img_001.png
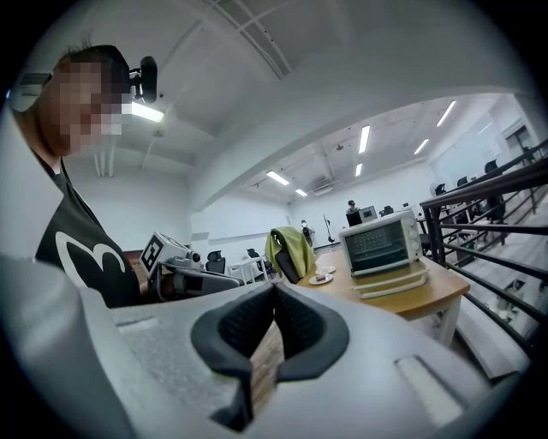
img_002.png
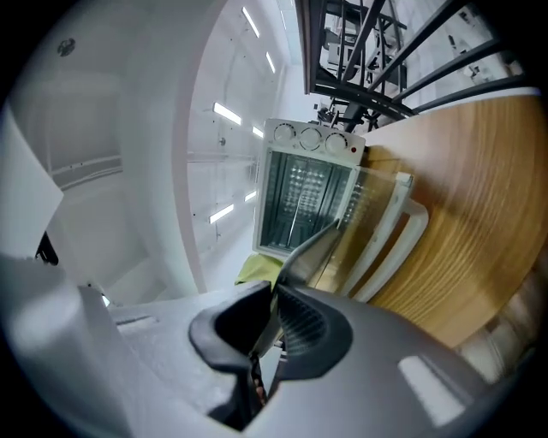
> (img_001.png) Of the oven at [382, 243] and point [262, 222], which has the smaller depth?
The oven at [382, 243]
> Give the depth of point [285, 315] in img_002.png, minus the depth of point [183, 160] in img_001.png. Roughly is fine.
-2.2 metres
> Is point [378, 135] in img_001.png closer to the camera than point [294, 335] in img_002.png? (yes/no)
No
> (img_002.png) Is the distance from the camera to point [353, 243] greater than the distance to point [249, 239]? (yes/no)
No
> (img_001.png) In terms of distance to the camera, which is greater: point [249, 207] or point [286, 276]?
Point [249, 207]
